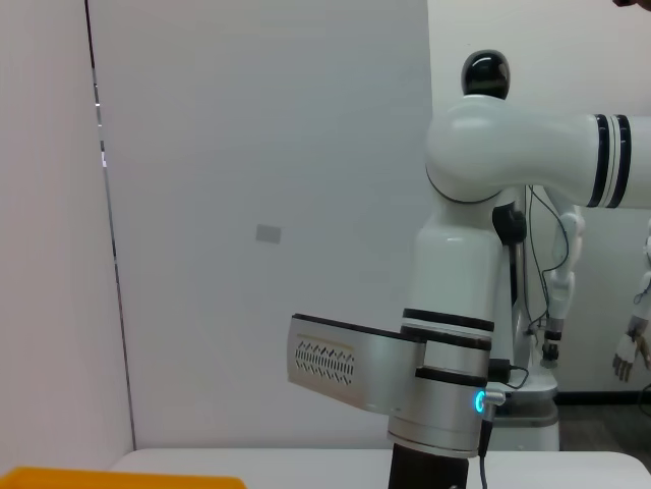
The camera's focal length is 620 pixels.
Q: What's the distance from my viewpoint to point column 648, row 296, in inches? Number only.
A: 85.8
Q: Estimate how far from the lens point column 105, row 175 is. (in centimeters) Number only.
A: 75.7
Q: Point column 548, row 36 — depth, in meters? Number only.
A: 2.360
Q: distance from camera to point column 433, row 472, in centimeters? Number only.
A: 42.3
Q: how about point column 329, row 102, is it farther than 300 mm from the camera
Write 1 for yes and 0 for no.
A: 1
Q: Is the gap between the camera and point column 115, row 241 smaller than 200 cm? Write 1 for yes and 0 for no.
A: 1
